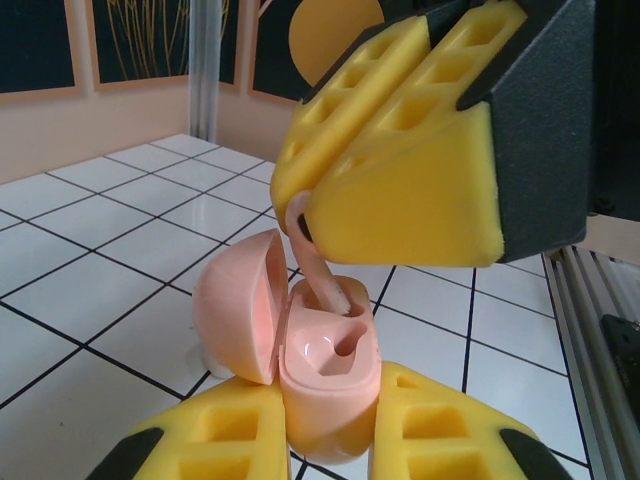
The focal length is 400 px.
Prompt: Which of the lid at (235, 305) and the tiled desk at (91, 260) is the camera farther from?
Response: the tiled desk

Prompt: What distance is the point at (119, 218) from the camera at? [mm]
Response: 489 millimeters

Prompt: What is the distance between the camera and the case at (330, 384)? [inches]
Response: 2.8 inches

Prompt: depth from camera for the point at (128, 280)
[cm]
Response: 39.5 centimeters

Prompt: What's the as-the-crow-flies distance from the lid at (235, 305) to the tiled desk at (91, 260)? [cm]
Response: 40.8 centimeters

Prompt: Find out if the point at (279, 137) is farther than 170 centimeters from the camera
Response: nope

